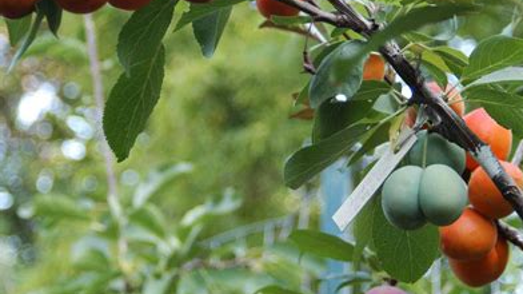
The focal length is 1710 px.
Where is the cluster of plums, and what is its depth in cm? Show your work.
Position in the image: (456, 195)
Endpoints: (432, 83), (475, 286)
Apparent size = sqrt((475 - 432)**2 + (286 - 83)**2) = 208 px
Actual size ~ 11.9 cm
Distance from the camera = focal length * actual size / apparent size = 1710 * 11.9 / 208 = 97.8 cm
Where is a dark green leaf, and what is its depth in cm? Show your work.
Position in the image: (132, 104)
Endpoints: (112, 150), (160, 46)
Apparent size = sqrt((160 - 112)**2 + (150 - 46)**2) = 115 px
Actual size ~ 6.7 cm
Distance from the camera = focal length * actual size / apparent size = 1710 * 6.7 / 115 = 99.6 cm
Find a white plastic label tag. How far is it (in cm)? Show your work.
Position in the image: (375, 179)
Endpoints: (338, 227), (414, 131)
Apparent size = sqrt((414 - 338)**2 + (227 - 131)**2) = 122 px
Actual size ~ 6.7 cm
Distance from the camera = focal length * actual size / apparent size = 1710 * 6.7 / 122 = 93.9 cm
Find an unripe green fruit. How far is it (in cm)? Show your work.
Position in the image: (403, 198)
Endpoints: (403, 167), (403, 229)
Apparent size = 229 - 167 = 62 px
Actual size ~ 3.3 cm
Distance from the camera = focal length * actual size / apparent size = 1710 * 3.3 / 62 = 91.0 cm
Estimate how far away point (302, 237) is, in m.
1.269
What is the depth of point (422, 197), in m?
0.914
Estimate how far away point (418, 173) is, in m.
0.928
